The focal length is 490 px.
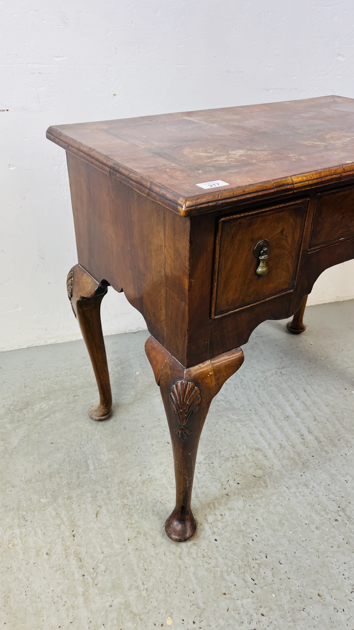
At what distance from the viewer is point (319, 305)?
2.27m

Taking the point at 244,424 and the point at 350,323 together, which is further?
the point at 350,323

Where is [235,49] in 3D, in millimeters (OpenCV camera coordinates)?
(204, -920, 1702)

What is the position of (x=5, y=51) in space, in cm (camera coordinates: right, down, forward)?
(-51, -78, 146)

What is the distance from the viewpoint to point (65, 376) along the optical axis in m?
1.75

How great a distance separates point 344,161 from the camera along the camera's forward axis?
93cm

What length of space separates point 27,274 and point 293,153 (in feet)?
3.76

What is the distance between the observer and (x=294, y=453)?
4.78ft

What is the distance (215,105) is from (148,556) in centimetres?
147

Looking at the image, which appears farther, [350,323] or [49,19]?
[350,323]

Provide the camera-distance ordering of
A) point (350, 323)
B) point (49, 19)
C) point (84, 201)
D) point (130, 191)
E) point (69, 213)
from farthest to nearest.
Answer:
point (350, 323) > point (69, 213) > point (49, 19) > point (84, 201) > point (130, 191)

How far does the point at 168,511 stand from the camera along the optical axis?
128cm

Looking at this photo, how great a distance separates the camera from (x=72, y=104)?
1.59 metres

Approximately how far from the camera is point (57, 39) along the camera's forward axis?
1.49 m

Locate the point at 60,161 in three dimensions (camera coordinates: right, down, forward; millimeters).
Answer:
(-392, -517, 1652)

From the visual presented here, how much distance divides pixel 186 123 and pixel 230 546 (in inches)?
41.8

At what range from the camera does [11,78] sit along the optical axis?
1492mm

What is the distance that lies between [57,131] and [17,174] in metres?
0.54

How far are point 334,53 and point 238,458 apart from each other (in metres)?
1.51

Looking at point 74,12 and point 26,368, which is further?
point 26,368

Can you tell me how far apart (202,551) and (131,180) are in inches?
34.4

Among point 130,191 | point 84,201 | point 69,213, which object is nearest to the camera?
point 130,191

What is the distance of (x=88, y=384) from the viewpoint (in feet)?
5.65
